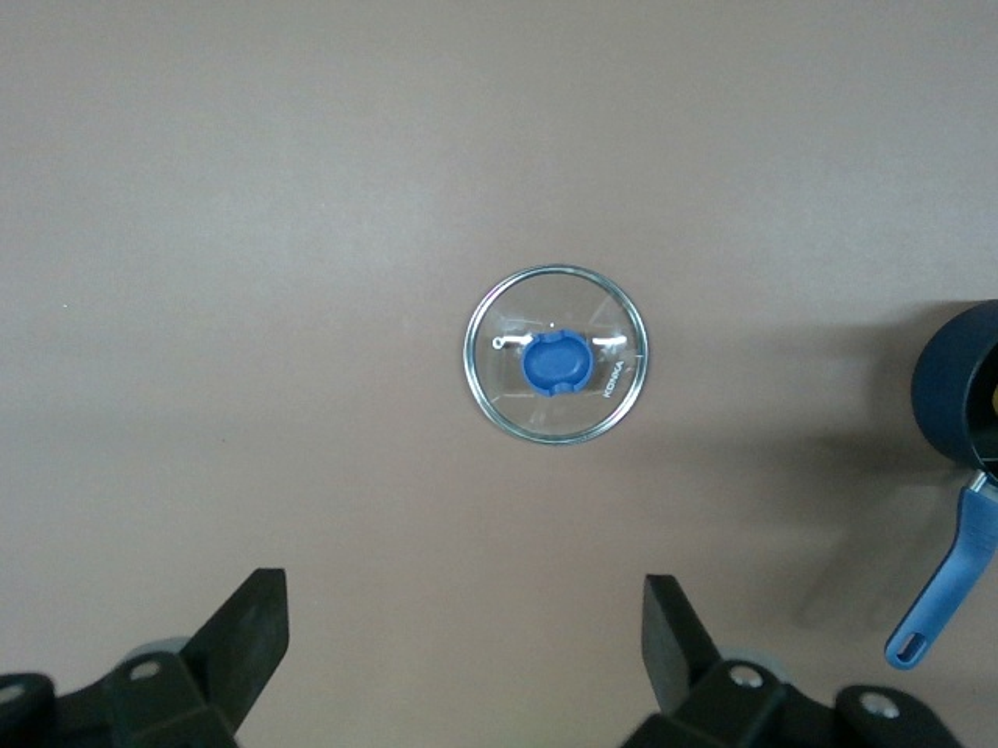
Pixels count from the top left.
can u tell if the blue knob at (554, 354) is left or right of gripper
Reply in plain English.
Easy: right.
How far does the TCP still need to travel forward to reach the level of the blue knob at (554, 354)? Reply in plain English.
Around 369 mm to go.
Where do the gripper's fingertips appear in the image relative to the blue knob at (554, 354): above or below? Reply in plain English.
The gripper's fingertips appear below the blue knob at (554, 354) in the image.
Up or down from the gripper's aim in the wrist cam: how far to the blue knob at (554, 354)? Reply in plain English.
Nudge it 53 mm up.
